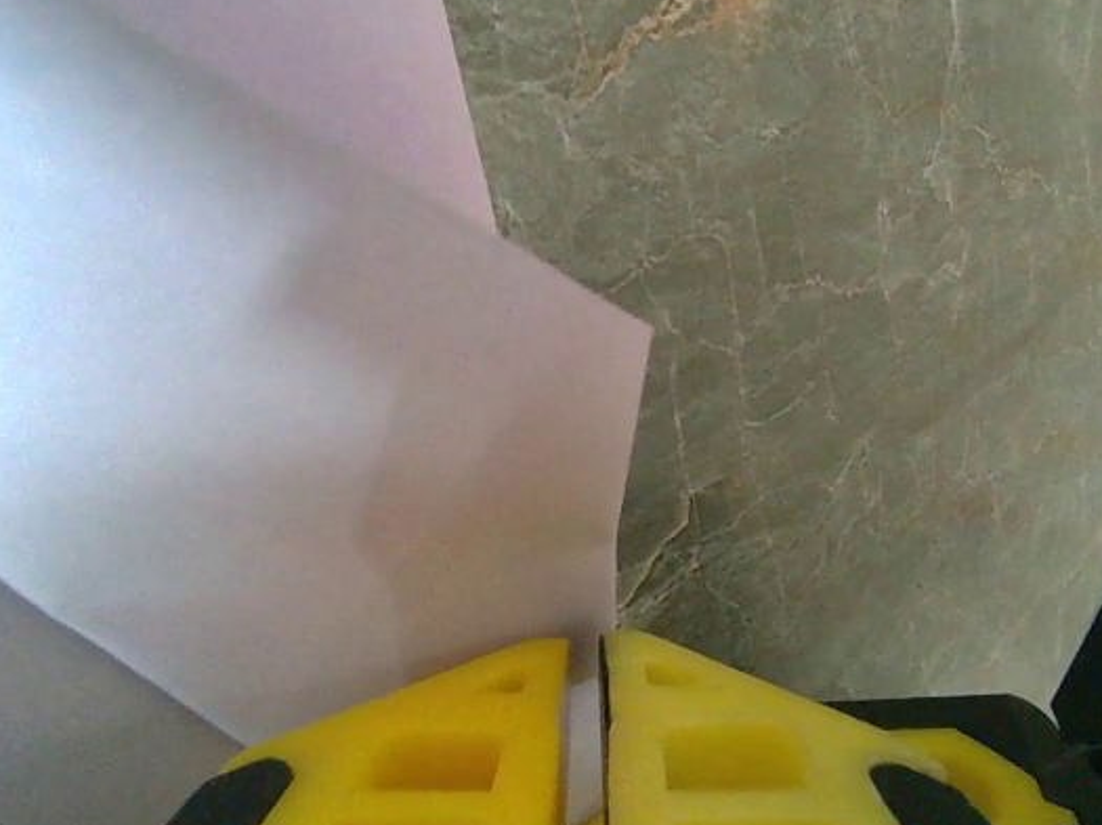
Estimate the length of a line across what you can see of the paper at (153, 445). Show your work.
Physical size ≈ 4.6 cm
Endpoints: (54, 614), (329, 148)
Size in the image = √((329 − 54)² + (614 − 148)²) = 541 px
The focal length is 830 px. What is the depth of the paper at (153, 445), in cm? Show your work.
Distance from the camera = focal length × physical size ÷ size in the image = 830 × 4.6 ÷ 541 = 7.1 cm
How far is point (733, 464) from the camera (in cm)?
12.7
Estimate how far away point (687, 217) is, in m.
0.11
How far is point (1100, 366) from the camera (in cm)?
24.0
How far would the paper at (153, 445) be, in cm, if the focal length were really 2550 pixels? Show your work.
Distance from the camera = focal length × physical size ÷ size in the image = 2550 × 4.6 ÷ 541 = 21.7 cm
